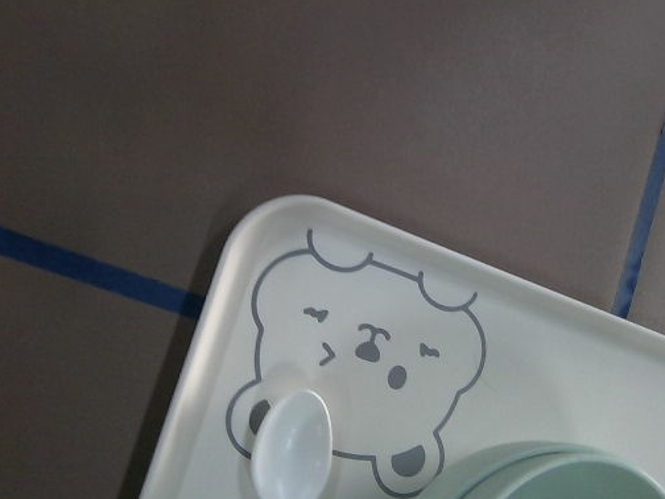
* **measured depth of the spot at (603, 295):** 31 centimeters
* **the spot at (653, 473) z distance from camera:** 31 centimeters
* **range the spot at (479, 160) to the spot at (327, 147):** 7 centimeters
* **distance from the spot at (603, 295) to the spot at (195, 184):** 21 centimeters
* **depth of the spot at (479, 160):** 29 centimeters
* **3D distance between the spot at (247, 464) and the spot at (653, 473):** 21 centimeters
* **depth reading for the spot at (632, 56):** 31 centimeters
